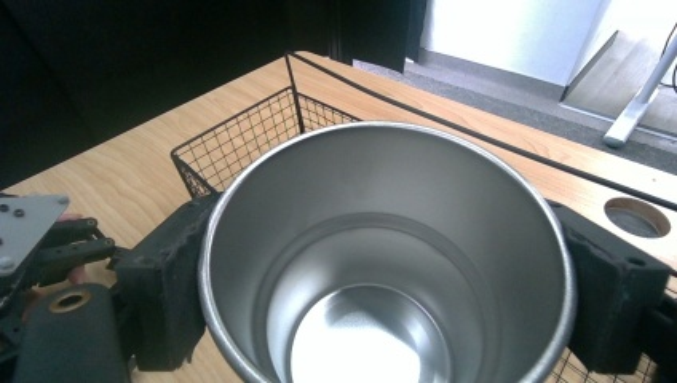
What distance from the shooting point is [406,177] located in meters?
0.102

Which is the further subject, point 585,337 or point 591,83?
point 591,83

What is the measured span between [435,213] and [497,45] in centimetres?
189.9

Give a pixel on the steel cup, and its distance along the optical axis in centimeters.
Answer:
(384,256), 11.8 centimeters

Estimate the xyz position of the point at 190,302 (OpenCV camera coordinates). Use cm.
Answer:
(-3.0, 2.3, 7.1)

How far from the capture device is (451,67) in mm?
1890

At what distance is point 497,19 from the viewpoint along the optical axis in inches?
64.38

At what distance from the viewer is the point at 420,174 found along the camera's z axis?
10.0 cm

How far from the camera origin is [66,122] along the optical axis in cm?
102.0

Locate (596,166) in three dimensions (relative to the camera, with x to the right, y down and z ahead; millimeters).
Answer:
(276, -26, 368)

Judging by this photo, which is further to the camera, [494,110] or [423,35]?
[423,35]

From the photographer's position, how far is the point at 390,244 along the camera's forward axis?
0.116m

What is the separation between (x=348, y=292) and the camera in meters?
0.120

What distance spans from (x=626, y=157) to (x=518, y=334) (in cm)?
163.6

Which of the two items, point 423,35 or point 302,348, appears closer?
point 302,348

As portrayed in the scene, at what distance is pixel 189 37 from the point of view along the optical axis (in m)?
1.143

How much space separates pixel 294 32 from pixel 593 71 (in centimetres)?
151.8

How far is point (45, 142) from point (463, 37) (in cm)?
181.8
